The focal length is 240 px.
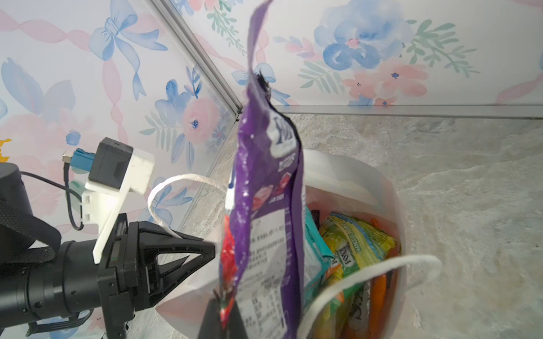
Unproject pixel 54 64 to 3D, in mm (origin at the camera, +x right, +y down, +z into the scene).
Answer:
(-421, -194, 402)

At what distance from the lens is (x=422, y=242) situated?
416 mm

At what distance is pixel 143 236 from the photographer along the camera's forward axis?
0.206 meters

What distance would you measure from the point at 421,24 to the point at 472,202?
263mm

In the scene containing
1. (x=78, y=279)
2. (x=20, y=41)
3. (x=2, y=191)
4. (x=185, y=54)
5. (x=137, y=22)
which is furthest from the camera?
(x=185, y=54)

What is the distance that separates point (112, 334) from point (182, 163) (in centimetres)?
55.4

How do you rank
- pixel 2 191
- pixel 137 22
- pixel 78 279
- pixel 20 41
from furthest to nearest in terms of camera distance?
pixel 137 22, pixel 20 41, pixel 78 279, pixel 2 191

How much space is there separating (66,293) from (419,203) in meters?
0.486

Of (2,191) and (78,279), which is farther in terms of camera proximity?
(78,279)

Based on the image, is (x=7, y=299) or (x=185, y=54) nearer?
(x=7, y=299)

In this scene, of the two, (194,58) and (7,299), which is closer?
(7,299)

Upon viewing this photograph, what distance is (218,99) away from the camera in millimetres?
764

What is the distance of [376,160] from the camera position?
511mm

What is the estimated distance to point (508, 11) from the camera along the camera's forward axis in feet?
1.274

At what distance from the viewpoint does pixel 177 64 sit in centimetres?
62.8

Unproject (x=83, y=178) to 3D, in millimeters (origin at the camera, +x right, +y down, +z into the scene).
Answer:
(-167, 8, 187)

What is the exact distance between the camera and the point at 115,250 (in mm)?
182

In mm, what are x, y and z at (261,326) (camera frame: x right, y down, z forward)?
(-4, 46, 75)

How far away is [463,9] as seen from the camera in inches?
15.78

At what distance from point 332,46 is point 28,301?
571 millimetres

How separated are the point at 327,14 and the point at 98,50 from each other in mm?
467

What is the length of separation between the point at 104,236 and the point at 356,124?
0.520 m

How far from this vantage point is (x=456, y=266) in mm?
387
